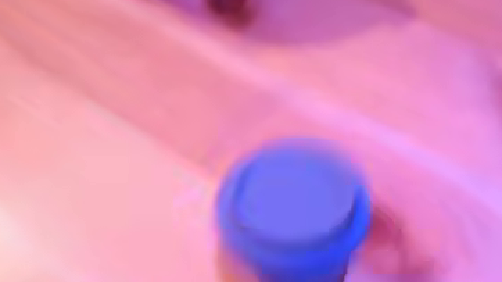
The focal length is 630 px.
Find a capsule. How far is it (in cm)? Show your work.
Pixel: (291, 218)
Opposite edges: (248, 265), (351, 162)
Apparent size = sqrt((351 - 248)^2 + (265 - 162)^2) = 146 px
Physical size: about 3.6 cm
Distance from the camera = focal length * physical size / apparent size = 630 * 3.6 / 146 = 15.5 cm
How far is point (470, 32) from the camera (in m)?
0.237
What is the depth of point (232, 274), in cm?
18.7
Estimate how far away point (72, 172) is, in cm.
21.2
